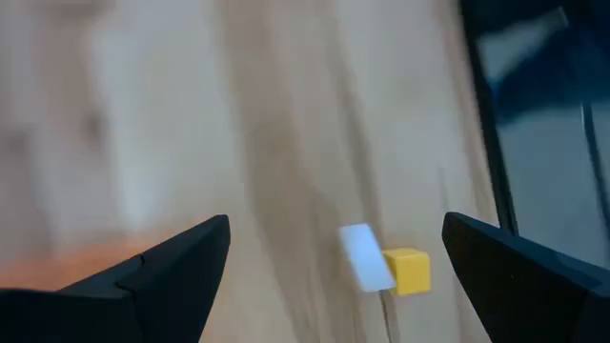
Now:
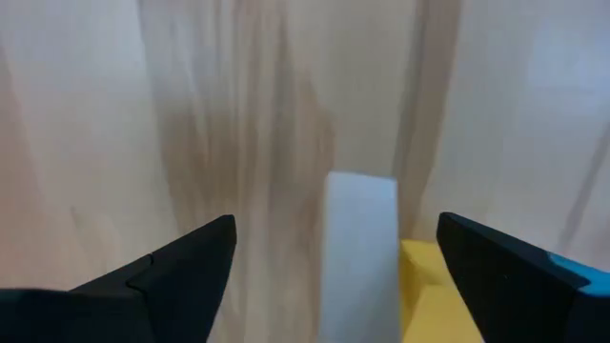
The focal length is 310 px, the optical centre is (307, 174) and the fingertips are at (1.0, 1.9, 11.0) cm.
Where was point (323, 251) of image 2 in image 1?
[350, 263]
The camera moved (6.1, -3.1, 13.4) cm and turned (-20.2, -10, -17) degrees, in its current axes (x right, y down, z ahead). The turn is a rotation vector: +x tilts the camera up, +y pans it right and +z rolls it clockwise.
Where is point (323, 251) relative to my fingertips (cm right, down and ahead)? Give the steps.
In image 1: (350, 263)
Lens distortion: small
Corrected for the turn = (350, 263) rotated by (20.2, 10, 17) degrees = (392, 170)
Shift in y = 170 - 251 = -81 px
Pixels from centre = 170 - 174 = -4 px
Depth = (focal length * move down - pixels from centre * move ahead) / shift = (310 * (-3.1) - (-4) * 13.4) / (-81) = (-961 - (-53.6)) / (-81) = -907.4 / (-81) = 11.2 cm
Right of the camera = (x - centre x) * depth / focal length = (323 - 307) * 11.2 / 310 = 0.6 cm
Down from the camera = (y - centre y) * depth / focal length = (251 - 174) * 11.2 / 310 = 2.8 cm
Offset = (right, down, depth) - fingertips = (0.6, 2.8, 11.2) - (1.0, 1.9, 11.0) = (-0.4, 0.9, 0.2) cm
Is that point where the fingertips would close? yes
